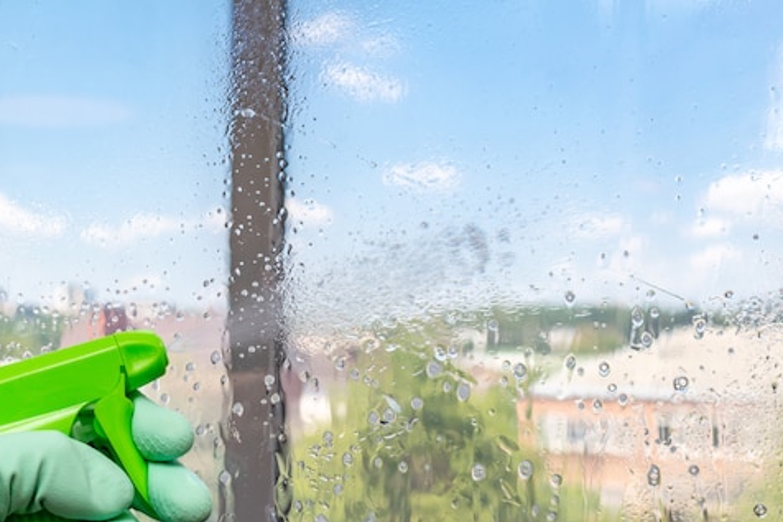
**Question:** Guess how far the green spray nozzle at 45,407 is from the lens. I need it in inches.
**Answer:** 24.6in.

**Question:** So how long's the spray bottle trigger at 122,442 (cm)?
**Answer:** 4.9cm.

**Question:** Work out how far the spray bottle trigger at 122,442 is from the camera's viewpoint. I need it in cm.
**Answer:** 63.4cm.

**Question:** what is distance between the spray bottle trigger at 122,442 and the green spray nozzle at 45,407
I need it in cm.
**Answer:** 3.5cm.

